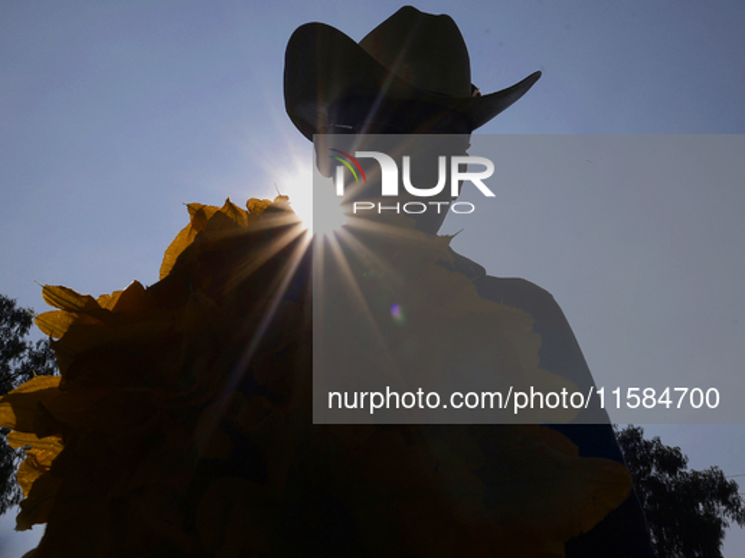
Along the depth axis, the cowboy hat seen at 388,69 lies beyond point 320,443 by 42.9 centimetres.
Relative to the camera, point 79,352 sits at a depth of 30.9 centimetres.
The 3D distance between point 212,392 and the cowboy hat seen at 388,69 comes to 53.5 centimetres.
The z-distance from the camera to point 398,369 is 30.7 centimetres.
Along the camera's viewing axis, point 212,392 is 29.5 centimetres out.
